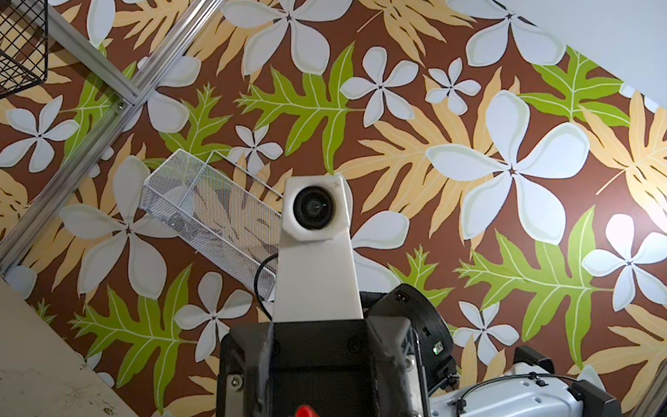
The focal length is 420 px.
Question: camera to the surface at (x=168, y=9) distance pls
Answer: 780 millimeters

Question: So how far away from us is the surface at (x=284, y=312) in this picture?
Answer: 216 millimeters

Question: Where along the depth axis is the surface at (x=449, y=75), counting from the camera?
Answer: 793 millimeters

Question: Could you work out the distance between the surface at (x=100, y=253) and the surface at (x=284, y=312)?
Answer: 714 millimeters

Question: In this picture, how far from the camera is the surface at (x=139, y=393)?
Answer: 747 millimeters

